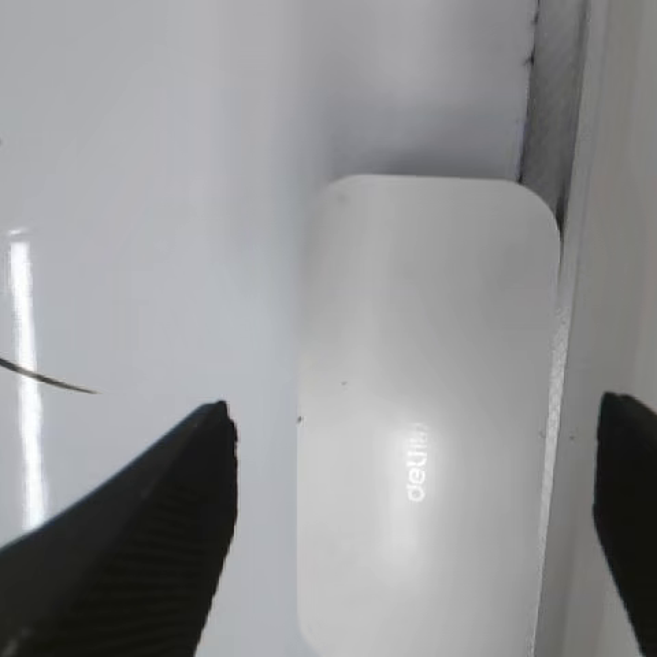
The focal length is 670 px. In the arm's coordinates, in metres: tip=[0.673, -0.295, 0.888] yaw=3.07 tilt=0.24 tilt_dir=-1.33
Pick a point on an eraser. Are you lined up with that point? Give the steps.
Eraser: at (423, 274)
Going straight down, the gripper lands at: (424, 357)
Gap right in the image ≈ -0.001 m
Gap up in the image ≈ 0.022 m
Image right, in the arm's axes = (cos(yaw), sin(yaw)) = (cos(3.07), sin(3.07)) = (-0.997, 0.072)
Image up, in the arm's axes = (-sin(yaw), cos(yaw)) = (-0.072, -0.997)
Move = gap right * image right + gap up * image up = -0.001 * (-0.997, 0.072) + 0.022 * (-0.072, -0.997) = (-0.001, -0.022) m
New position = tip + move = (0.673, -0.295) + (-0.001, -0.022) = (0.672, -0.317) m
Length of the move = sqrt((-0.001)^2 + (-0.022)^2) = 0.022 m
Lined up (within 0.02 m)? 0.022 >= 0.02, so no
